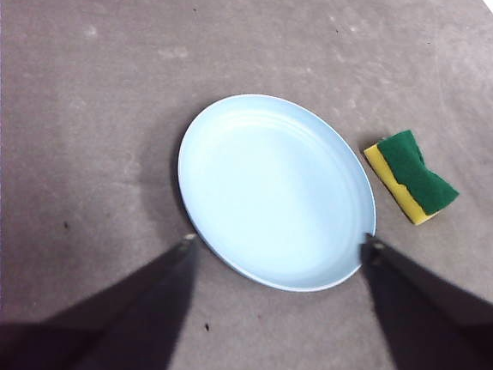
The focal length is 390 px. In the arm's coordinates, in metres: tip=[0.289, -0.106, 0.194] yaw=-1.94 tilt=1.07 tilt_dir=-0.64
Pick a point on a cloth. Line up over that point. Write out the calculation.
Cloth: pixel (412, 176)
Spot straight below the gripper: (165, 359)
Gap right in the picture ~ 0.238 m
Gap up in the picture ~ 0.203 m
Picture right, in the arm's axes = (cos(yaw), sin(yaw)) = (cos(-1.94), sin(-1.94)) = (-0.361, -0.933)
Picture up, in the arm's axes = (-sin(yaw), cos(yaw)) = (0.933, -0.361)
Move = gap right * picture right + gap up * picture up = 0.238 * (-0.361, -0.933) + 0.203 * (0.933, -0.361) = (0.103, -0.295) m
Target = tip + move = (0.289, -0.106) + (0.103, -0.295) = (0.392, -0.401) m
Distance to move = sqrt(0.103**2 + (-0.295)**2) = 0.312 m
Lined up to begin with (within 0.02 m)? 0.312 >= 0.02, so no
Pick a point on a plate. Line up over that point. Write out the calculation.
Plate: pixel (275, 191)
Spot straight below the gripper: (165, 359)
Gap right in the picture ~ 0.077 m
Gap up in the picture ~ 0.152 m
Picture right, in the arm's axes = (cos(yaw), sin(yaw)) = (cos(-1.94), sin(-1.94)) = (-0.361, -0.933)
Picture up, in the arm's axes = (-sin(yaw), cos(yaw)) = (0.933, -0.361)
Move = gap right * picture right + gap up * picture up = 0.077 * (-0.361, -0.933) + 0.152 * (0.933, -0.361) = (0.114, -0.127) m
Target = tip + move = (0.289, -0.106) + (0.114, -0.127) = (0.403, -0.233) m
Distance to move = sqrt(0.114**2 + (-0.127)**2) = 0.171 m
Lined up to begin with (within 0.02 m)? 0.171 >= 0.02, so no
